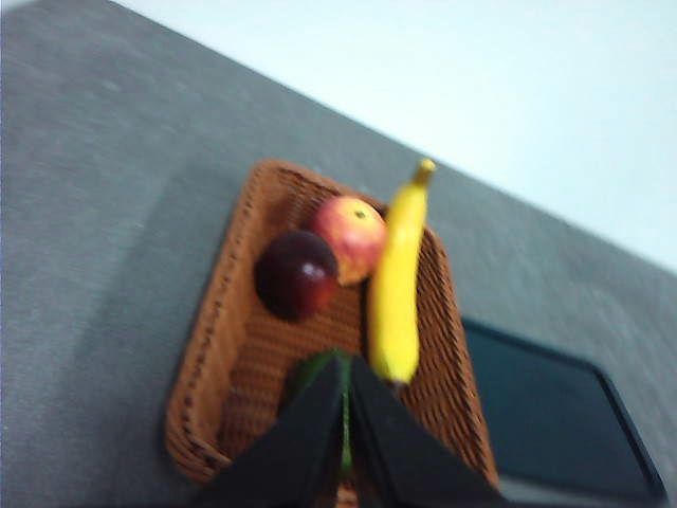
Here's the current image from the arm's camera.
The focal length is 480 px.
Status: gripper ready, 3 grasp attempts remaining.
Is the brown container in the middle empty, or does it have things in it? It has several things in it.
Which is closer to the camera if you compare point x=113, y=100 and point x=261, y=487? point x=261, y=487
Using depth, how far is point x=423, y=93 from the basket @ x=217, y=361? 55.9 centimeters
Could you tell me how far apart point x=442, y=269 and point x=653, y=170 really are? 56.8 centimeters
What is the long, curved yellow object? A banana, possibly a toy one
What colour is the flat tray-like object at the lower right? It is a very dark colour, close to black.
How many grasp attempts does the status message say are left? There are 3 grasp attempts left.
